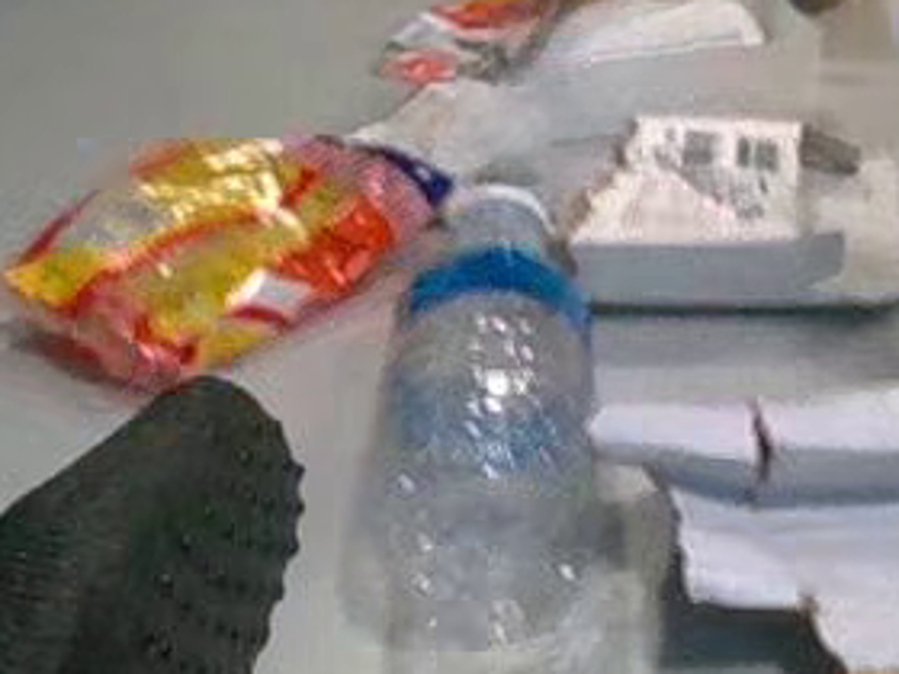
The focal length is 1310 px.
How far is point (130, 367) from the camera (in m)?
0.354
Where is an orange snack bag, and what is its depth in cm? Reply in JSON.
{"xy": [210, 245], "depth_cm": 38.5}
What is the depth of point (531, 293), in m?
0.295
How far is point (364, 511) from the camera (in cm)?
29.9
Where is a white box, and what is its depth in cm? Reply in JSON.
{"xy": [727, 200], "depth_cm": 37.4}
